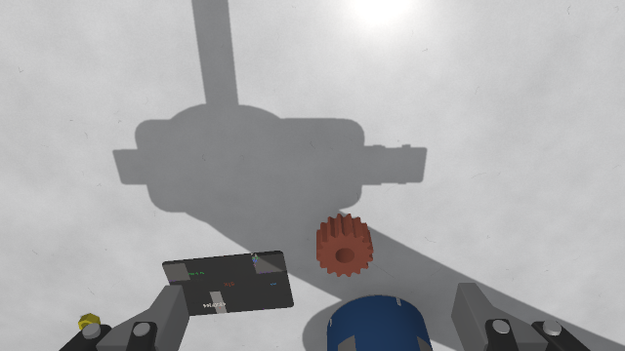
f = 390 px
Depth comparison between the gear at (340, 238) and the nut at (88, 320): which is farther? nut
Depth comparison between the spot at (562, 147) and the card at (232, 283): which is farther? card at (232, 283)
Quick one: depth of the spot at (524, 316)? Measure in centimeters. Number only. 30
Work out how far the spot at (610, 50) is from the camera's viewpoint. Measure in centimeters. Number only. 20
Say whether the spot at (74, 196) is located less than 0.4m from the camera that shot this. Yes.
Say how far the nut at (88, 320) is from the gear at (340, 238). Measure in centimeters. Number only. 21
